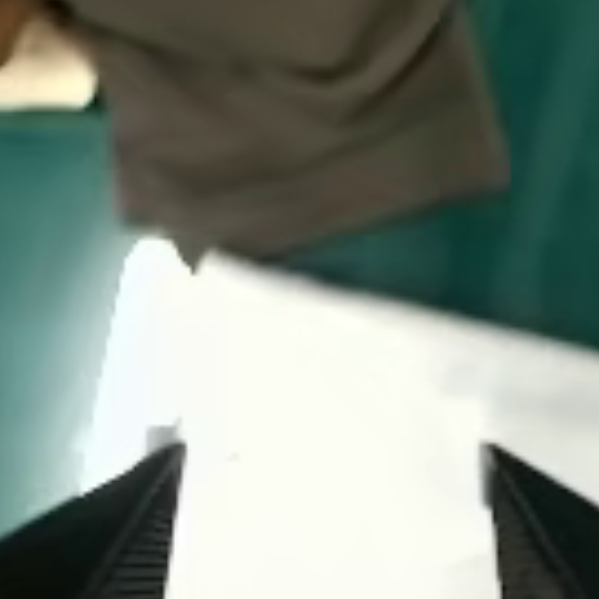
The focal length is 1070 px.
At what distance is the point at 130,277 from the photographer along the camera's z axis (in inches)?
10.90

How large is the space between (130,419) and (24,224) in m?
0.06

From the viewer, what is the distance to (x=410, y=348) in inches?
10.63

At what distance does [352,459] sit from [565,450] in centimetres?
5.4

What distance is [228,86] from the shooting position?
0.27m

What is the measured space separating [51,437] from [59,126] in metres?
0.08

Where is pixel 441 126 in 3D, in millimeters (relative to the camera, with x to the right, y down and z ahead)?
(36, -44, 270)

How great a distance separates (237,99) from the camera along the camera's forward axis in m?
0.27

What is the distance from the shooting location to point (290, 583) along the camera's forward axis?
267mm

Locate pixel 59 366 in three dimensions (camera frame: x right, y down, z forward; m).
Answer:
(-0.062, 0.017, 0.277)

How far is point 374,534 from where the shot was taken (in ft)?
0.88

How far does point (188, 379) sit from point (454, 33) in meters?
0.11

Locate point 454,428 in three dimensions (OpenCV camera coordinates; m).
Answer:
(0.039, 0.033, 0.268)

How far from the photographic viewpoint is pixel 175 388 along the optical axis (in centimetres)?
27.2

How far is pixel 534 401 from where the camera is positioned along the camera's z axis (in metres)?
0.27

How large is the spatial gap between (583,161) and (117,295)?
0.12 meters

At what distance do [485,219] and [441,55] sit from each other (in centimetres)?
4.3

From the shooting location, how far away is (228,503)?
0.884ft
